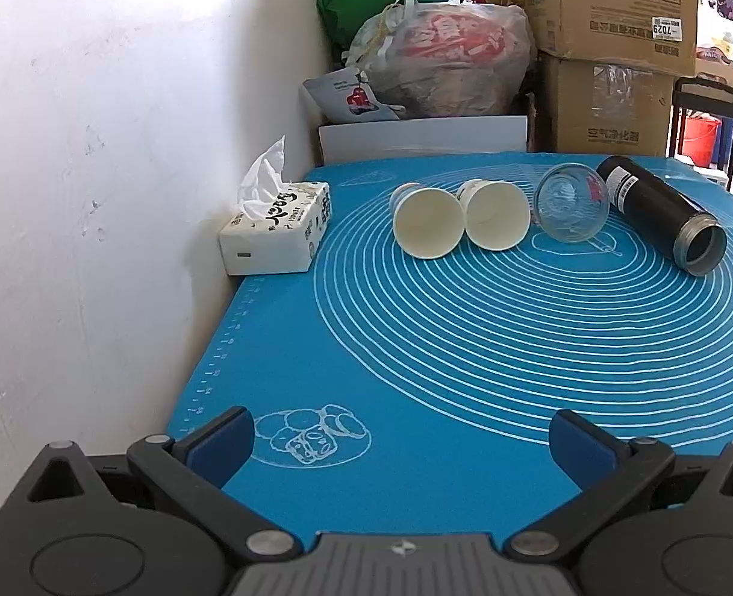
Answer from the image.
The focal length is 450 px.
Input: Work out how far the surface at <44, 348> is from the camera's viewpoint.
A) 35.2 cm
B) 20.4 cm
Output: B)
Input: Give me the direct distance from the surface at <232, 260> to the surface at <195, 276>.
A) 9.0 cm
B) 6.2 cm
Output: B)
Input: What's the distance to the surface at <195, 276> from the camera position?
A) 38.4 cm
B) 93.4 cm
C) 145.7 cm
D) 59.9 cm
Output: A)
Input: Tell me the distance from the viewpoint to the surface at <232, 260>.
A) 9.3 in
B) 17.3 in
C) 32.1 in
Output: B)
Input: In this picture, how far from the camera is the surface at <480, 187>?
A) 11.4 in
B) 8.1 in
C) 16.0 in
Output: C)
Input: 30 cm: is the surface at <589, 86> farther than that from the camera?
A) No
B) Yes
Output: B)
